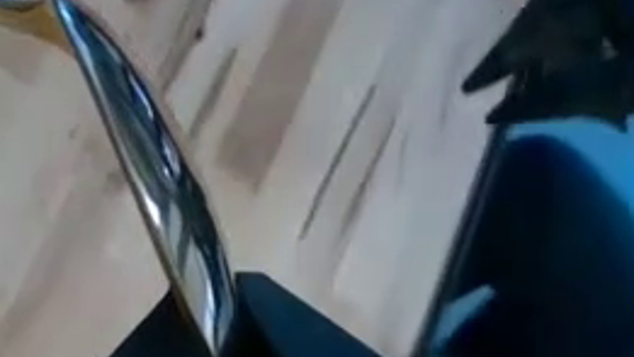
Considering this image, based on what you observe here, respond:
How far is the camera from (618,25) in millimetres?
487

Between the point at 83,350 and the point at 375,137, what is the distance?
280 mm

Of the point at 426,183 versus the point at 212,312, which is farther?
the point at 426,183

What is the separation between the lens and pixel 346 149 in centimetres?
60.2

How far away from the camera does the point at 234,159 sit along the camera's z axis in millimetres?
535

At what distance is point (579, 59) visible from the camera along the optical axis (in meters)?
0.502

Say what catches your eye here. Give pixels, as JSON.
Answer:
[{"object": "spoon", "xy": [144, 159]}]

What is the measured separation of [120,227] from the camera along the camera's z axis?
476 mm

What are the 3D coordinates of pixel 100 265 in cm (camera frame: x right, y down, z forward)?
(-13.2, 5.4, 46.7)

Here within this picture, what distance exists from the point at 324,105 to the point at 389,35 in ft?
0.292

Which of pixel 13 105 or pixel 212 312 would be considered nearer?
pixel 212 312

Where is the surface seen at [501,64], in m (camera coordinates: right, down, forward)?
(0.114, -0.073, 0.542)

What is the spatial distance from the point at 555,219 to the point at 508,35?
27.2 centimetres

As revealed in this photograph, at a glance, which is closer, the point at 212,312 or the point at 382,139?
the point at 212,312

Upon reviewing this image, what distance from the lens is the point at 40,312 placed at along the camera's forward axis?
43.9 centimetres

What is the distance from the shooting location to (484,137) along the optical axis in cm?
70.5

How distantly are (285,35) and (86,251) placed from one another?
21.5 centimetres

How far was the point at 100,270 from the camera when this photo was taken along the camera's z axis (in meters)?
0.467
